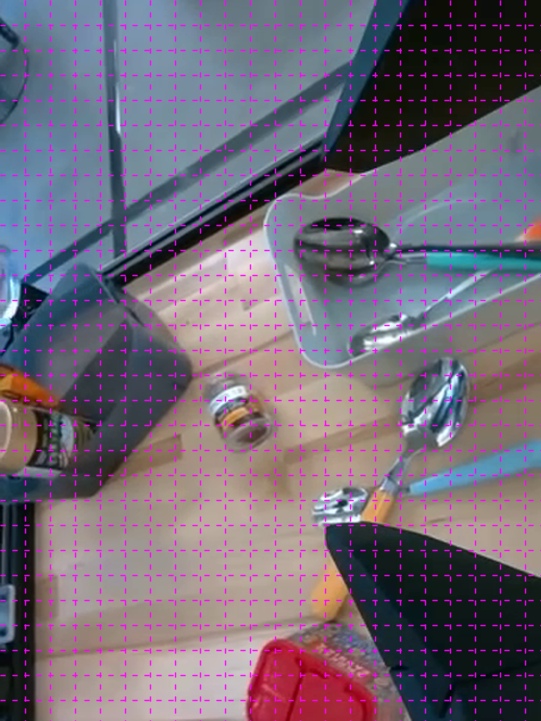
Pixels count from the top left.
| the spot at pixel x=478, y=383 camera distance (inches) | 12.6 |
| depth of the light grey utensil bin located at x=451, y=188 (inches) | 14.4 |
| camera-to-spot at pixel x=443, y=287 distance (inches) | 13.6 |
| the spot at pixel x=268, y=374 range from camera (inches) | 15.9 |
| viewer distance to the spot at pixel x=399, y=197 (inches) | 14.4 |
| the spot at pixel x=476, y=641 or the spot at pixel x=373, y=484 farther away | spot at pixel x=373, y=484 |
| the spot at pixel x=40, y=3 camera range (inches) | 117.8 |
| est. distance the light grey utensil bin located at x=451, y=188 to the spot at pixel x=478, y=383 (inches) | 5.9 |
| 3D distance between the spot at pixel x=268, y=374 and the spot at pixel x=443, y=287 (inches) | 5.9 |
